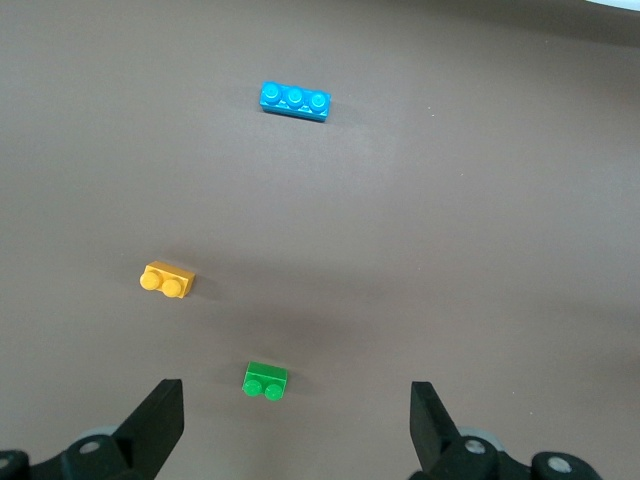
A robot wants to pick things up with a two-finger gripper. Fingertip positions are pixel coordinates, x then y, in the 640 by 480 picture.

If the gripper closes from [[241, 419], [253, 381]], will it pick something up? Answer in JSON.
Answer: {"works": false, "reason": "finger_hits_object"}

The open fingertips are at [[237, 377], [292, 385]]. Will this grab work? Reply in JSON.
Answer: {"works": true}

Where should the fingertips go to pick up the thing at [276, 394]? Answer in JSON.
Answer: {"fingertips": [[259, 398], [272, 359]]}

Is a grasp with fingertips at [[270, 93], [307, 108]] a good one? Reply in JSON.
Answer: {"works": false, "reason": "too_narrow"}

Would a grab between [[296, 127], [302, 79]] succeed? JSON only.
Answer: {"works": true}

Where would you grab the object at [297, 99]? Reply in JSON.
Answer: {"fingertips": [[292, 121], [297, 83]]}

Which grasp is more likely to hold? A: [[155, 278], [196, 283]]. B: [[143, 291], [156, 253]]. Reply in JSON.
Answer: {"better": "B", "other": "finger_hits_object"}

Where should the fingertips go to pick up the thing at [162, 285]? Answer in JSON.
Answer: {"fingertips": [[166, 299], [169, 256]]}

